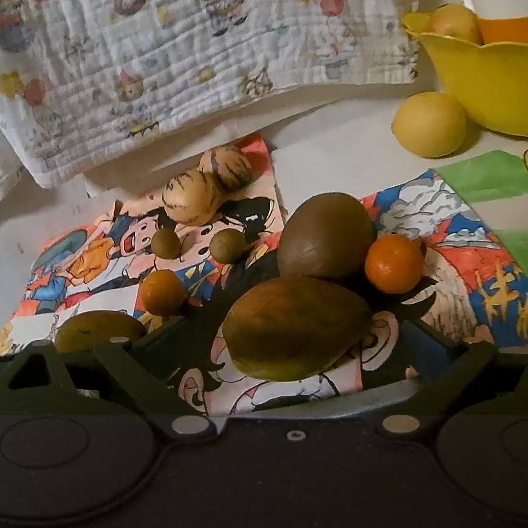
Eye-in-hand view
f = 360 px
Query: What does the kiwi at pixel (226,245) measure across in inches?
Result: Around 1.1 in, I'd say.
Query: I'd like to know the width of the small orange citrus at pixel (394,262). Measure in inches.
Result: roughly 1.3 in
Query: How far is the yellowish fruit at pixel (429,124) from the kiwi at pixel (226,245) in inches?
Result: ~7.2 in
